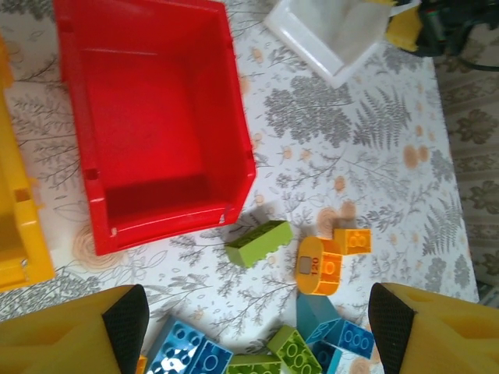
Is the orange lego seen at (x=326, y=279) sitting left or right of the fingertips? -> right
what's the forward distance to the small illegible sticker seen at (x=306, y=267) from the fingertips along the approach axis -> 193 mm
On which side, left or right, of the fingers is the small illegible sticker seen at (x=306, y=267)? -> right
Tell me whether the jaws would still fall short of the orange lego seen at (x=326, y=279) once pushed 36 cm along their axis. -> nope
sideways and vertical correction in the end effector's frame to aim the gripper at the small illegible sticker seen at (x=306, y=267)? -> right: 57 mm / down: 154 mm
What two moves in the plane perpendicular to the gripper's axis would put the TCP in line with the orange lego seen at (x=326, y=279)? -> right: 77 mm / down: 158 mm
